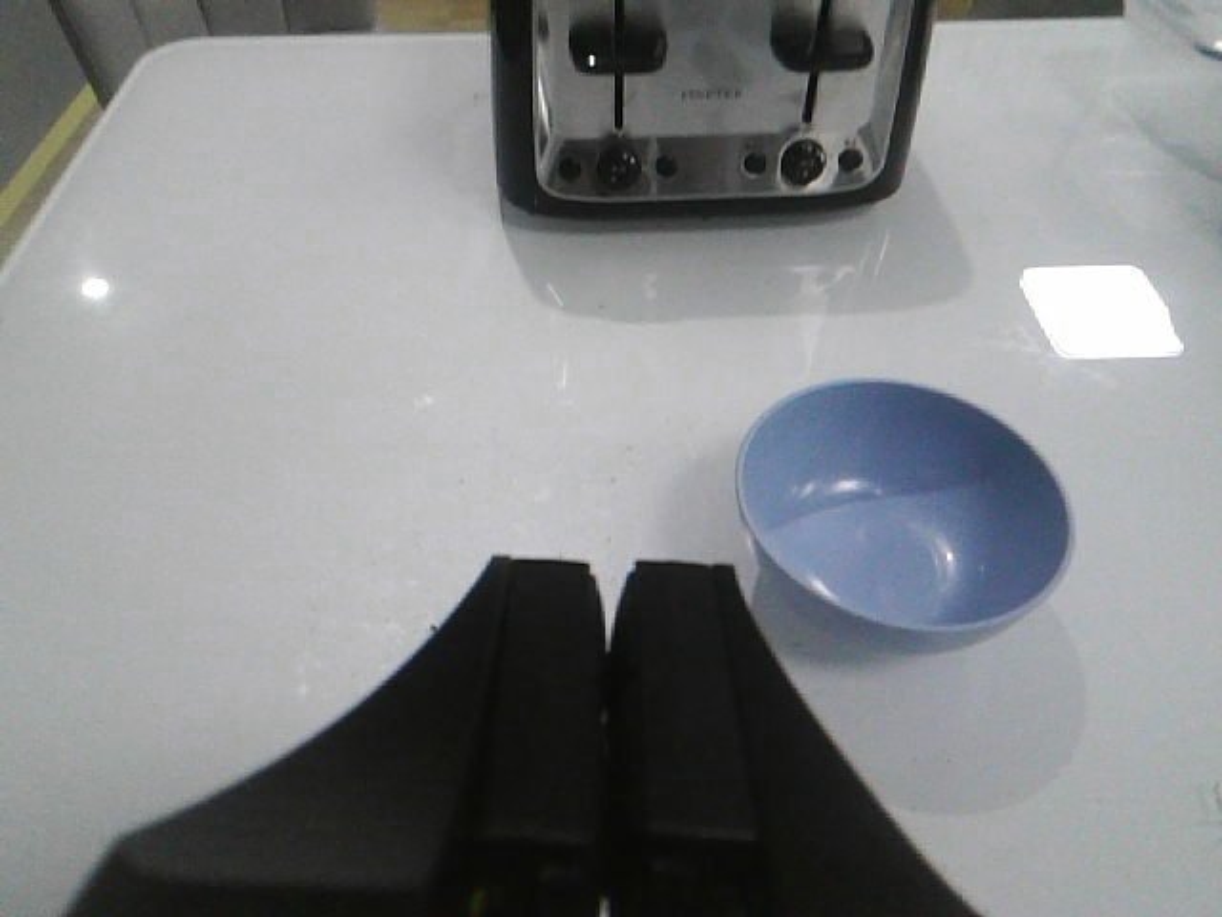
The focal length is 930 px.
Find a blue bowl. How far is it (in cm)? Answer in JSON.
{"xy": [888, 495], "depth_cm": 44.8}
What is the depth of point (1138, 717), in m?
0.377
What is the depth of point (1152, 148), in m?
0.680
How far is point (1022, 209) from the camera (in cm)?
62.8
